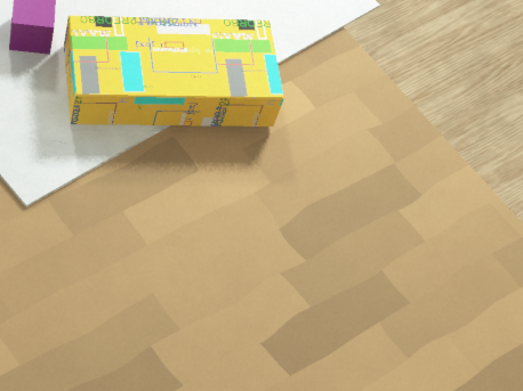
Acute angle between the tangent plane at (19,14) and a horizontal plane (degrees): 0 degrees
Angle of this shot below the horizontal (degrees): 54 degrees
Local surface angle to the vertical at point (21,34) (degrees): 0 degrees
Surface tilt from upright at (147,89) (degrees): 89 degrees
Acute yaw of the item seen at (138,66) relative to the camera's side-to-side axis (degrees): 8 degrees
